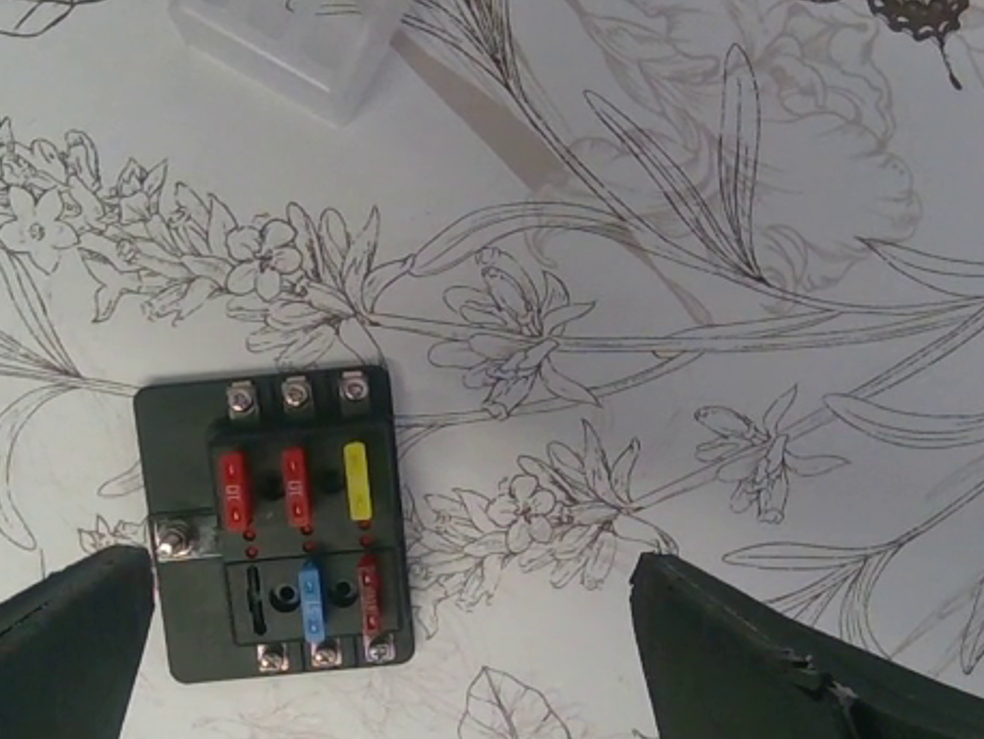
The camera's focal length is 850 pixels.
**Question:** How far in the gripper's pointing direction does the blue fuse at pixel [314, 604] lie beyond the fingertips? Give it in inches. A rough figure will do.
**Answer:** about 1 inch

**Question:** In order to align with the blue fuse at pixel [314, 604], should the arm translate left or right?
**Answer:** left

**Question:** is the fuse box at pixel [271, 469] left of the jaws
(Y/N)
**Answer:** Y

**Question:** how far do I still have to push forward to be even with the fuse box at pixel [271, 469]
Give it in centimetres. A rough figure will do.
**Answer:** about 6 centimetres

